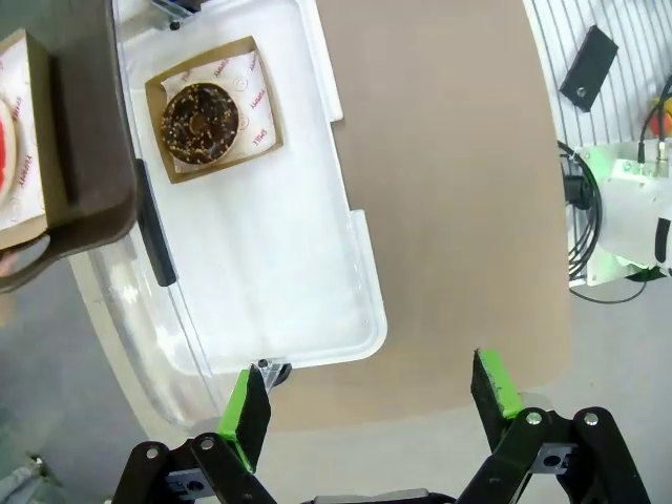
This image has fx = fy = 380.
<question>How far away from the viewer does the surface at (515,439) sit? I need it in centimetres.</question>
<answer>8.4 centimetres.</answer>
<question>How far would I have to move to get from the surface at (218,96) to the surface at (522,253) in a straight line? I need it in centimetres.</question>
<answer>39.8 centimetres.</answer>
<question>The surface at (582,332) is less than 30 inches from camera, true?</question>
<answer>No.</answer>
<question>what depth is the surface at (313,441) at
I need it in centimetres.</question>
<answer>146.6 centimetres.</answer>
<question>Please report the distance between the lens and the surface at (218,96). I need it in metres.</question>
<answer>0.379 metres.</answer>
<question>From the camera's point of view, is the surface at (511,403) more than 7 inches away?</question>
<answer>No.</answer>
